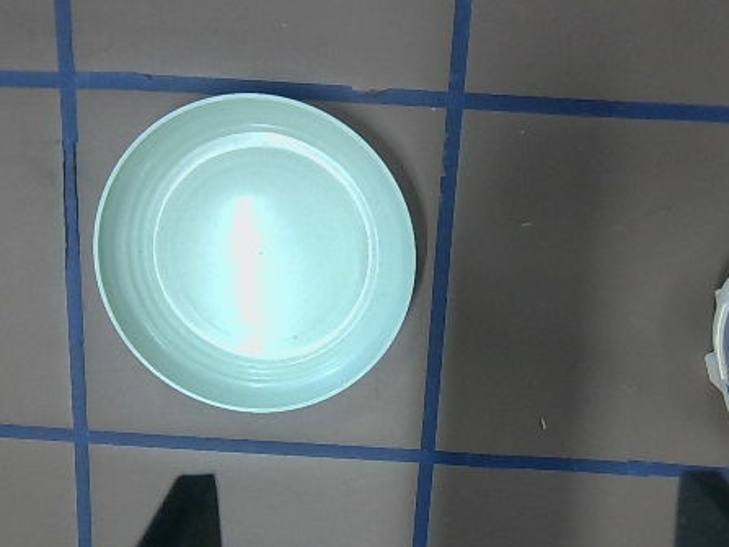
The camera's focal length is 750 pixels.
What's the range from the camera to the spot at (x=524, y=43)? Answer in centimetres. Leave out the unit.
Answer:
46.9
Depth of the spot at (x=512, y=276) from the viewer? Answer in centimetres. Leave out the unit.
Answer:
48.8
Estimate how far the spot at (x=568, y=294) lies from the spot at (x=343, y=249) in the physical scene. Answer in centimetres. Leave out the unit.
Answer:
14.9
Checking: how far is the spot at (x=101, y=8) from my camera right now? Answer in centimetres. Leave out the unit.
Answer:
47.9
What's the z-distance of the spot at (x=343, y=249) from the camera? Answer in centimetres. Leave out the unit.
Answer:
48.8
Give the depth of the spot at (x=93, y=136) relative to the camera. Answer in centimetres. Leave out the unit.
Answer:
48.9
